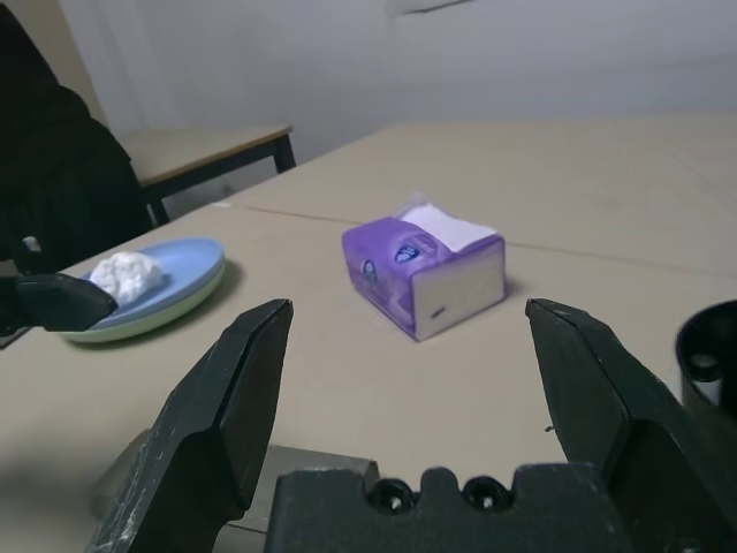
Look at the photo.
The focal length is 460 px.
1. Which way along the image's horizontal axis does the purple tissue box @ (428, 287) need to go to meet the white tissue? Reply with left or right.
left
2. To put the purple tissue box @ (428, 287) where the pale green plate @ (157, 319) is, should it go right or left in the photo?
left
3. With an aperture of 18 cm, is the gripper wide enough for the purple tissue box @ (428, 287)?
yes
